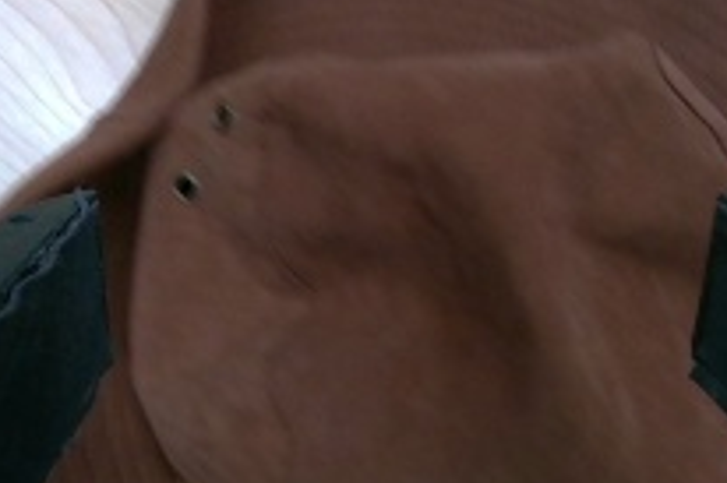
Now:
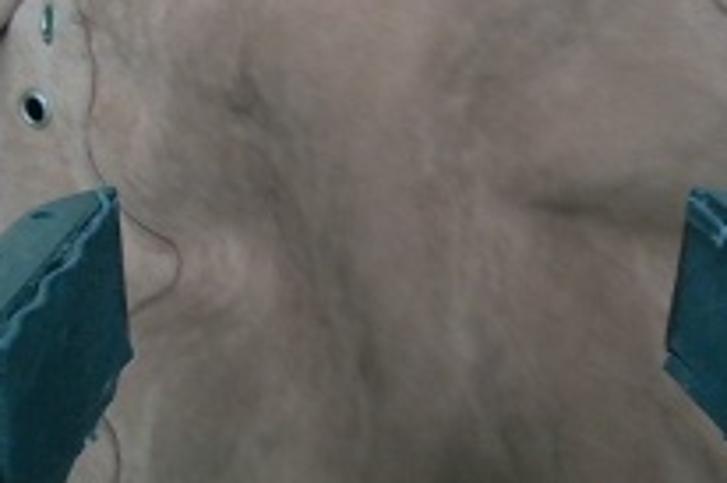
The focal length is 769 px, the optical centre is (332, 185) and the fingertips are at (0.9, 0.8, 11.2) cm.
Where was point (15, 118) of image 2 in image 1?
[166, 193]
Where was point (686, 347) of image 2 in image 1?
[713, 355]
